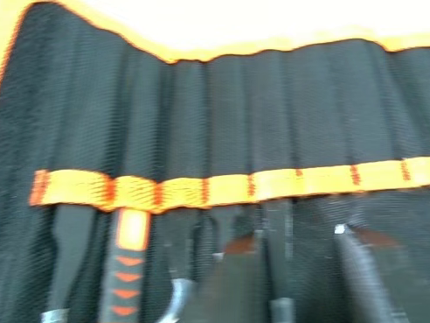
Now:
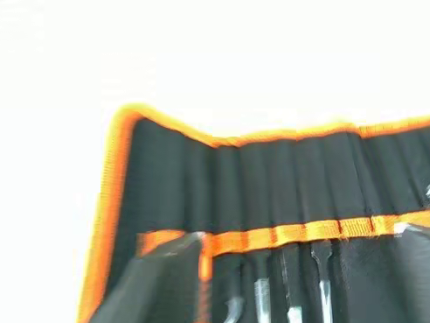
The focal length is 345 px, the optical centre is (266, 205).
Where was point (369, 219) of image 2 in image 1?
[401, 163]
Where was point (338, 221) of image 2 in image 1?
[353, 166]
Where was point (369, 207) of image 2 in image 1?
[401, 145]
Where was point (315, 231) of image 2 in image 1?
[316, 181]
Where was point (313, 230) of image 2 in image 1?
[314, 180]
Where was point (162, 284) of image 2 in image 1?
on the gripper
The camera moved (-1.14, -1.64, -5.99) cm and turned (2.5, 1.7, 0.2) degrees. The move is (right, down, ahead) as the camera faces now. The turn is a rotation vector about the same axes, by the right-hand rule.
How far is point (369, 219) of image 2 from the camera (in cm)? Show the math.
Same point in image 1: (401, 163)
Lens distortion: small
Without the rotation = (401, 163) rotated by (-2.5, -1.7, -0.2) degrees = (389, 178)
Disparity in y = 178 - 219 = -41 px
Pixels from centre = 178 - 205 = -27 px
Depth = (focal length · move down - pixels from centre · move ahead) / disparity = (345 · (-1.64) - (-27) · (-5.99)) / (-41) = (-565.8 - 161.73) / (-41) = -727.53 / (-41) = 17.7 cm
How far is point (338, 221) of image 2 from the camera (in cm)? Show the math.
Same point in image 1: (353, 166)
Lens distortion: small
Without the rotation = (353, 166) rotated by (-2.5, -1.7, -0.2) degrees = (342, 181)
Disparity in y = 181 - 221 = -40 px
Pixels from centre = 181 - 205 = -24 px
Depth = (focal length · move down - pixels from centre · move ahead) / disparity = (345 · (-1.64) - (-24) · (-5.99)) / (-40) = (-565.8 - 143.76) / (-40) = -709.56 / (-40) = 17.7 cm
